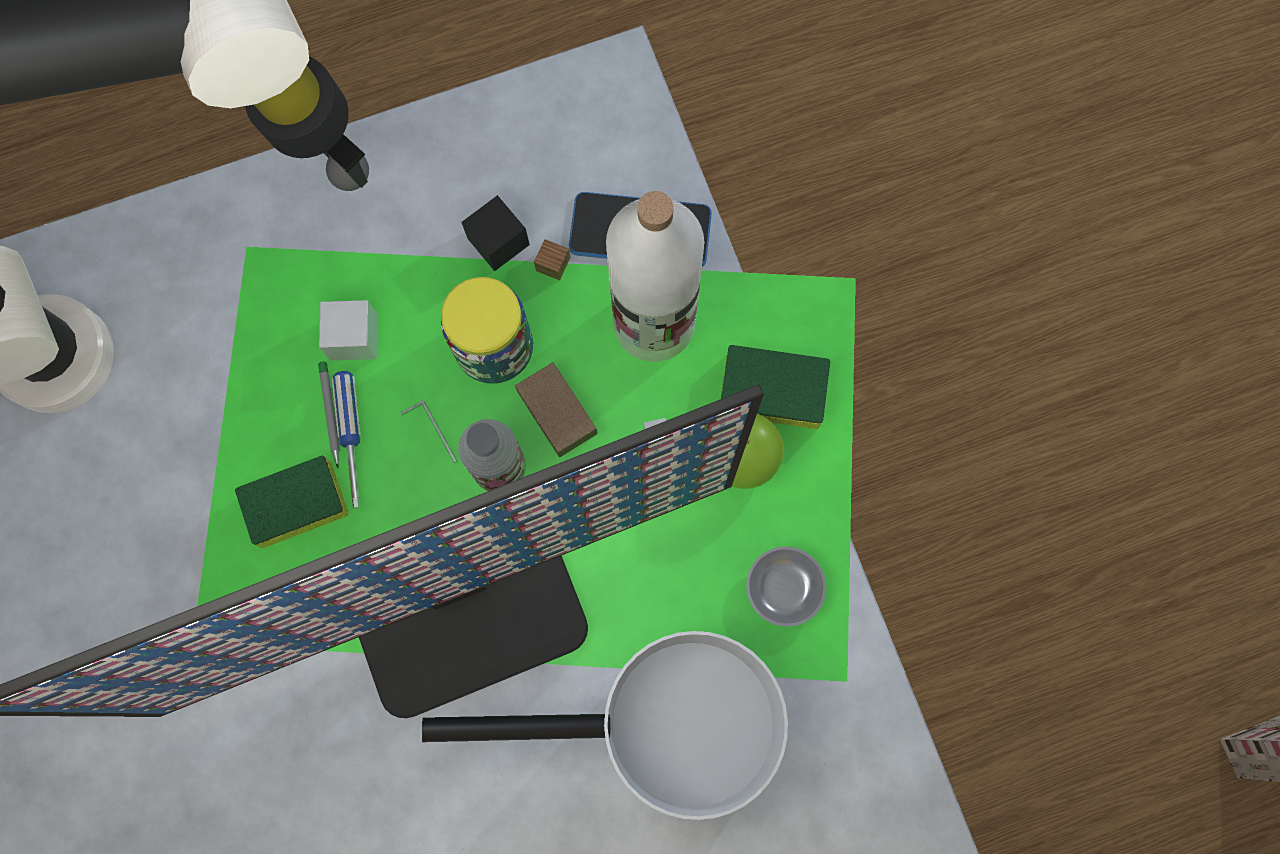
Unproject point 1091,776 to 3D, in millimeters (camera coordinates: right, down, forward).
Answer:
(732, 567, 2043)

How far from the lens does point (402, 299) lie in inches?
53.60

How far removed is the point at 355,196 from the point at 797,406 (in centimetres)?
53.8

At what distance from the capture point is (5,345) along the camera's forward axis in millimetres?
1170

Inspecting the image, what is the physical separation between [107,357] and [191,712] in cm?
38.3

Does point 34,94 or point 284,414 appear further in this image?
point 284,414

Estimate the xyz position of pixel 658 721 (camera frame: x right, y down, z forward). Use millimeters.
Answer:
(18, 293, 1254)

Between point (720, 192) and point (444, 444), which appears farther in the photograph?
point (720, 192)

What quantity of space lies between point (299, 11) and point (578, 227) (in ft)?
4.207

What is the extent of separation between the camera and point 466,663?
1.263 m

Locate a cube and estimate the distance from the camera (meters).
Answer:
(552, 259), 1.340 meters

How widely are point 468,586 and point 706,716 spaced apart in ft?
0.937

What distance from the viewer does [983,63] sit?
2333 mm

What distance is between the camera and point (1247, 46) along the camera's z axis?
2337 millimetres

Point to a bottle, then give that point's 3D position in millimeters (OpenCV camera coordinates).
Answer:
(654,275), at (13, -133, 1105)

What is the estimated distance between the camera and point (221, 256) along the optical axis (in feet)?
4.510

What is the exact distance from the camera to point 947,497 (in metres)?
2.149

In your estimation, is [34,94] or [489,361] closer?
[34,94]

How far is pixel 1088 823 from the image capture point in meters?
2.026
